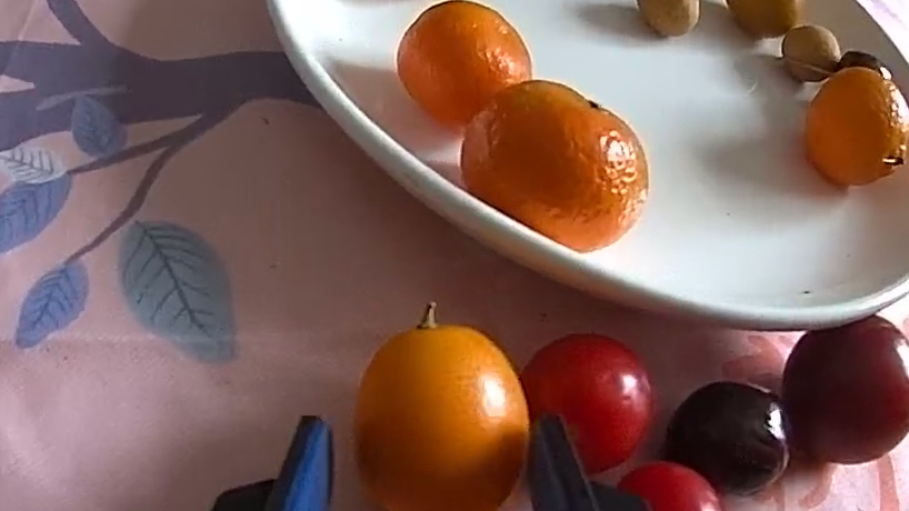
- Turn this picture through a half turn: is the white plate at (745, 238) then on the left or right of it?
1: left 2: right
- 1
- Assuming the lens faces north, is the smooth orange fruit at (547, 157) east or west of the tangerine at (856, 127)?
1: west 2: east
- 1
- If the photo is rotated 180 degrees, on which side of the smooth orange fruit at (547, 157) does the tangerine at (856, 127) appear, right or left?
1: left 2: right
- 1
